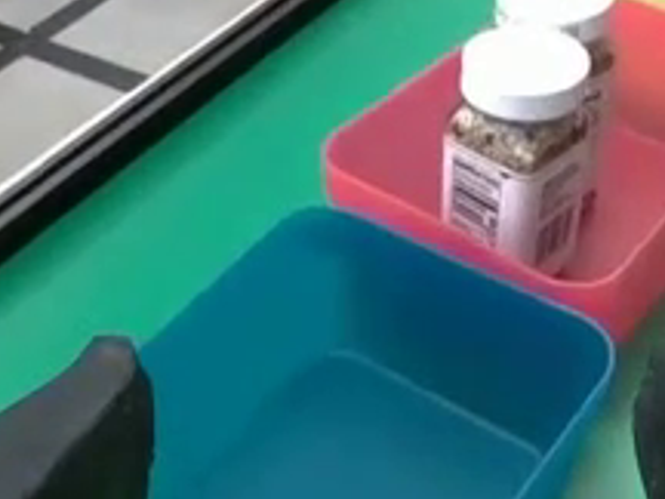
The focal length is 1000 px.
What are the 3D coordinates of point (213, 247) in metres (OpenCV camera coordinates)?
(-0.057, -0.001, 0.480)

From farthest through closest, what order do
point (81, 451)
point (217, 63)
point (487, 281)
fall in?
point (217, 63) > point (487, 281) > point (81, 451)

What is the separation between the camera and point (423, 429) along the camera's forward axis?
0.396 meters

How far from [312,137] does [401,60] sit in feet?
0.323

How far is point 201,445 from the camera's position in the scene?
377 millimetres

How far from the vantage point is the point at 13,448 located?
76mm

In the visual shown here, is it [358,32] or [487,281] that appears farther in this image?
[358,32]

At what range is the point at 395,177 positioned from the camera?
17.57 inches

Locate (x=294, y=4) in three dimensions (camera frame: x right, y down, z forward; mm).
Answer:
(-25, -158, 638)

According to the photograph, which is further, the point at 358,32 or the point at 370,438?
the point at 358,32

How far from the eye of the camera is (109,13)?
8.252ft

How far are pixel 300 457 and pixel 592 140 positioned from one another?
0.557 ft

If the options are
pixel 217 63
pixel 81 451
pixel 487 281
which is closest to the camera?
pixel 81 451

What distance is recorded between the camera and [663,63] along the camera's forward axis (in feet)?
1.679

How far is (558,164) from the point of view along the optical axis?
0.384m

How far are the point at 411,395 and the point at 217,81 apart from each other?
25.8cm

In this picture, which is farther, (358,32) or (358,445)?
(358,32)

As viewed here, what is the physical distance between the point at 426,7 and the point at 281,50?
108 mm

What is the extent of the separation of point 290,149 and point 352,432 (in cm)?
19.6

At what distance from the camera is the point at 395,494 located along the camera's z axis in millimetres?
374

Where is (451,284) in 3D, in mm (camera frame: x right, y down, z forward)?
(43, 13, 368)

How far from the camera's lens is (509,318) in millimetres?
359

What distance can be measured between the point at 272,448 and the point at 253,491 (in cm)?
2.1
